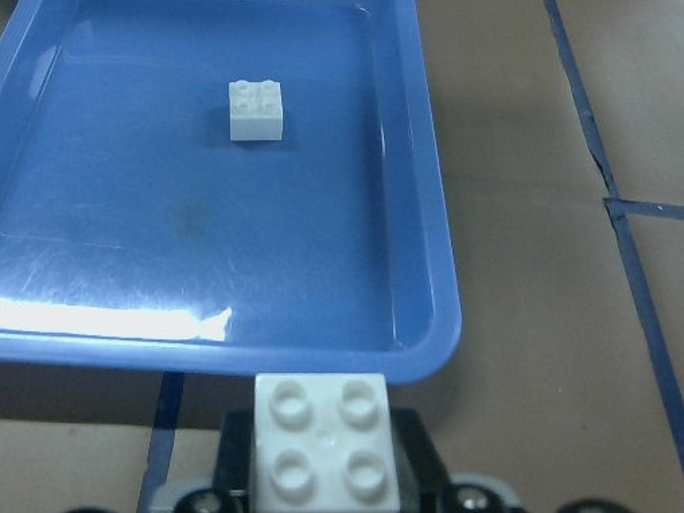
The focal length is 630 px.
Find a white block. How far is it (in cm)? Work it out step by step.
Pixel: (323, 473)
Edges: (255, 453), (392, 453)
Size in pixels = 392 − 255 = 137 px
Physical size ≈ 3.1 cm
Distance from the camera = focal length × physical size ÷ size in pixels = 630 × 3.1 ÷ 137 = 14.3 cm
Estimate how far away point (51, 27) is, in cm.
41.0
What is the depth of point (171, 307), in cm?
31.1
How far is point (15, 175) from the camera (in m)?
0.354
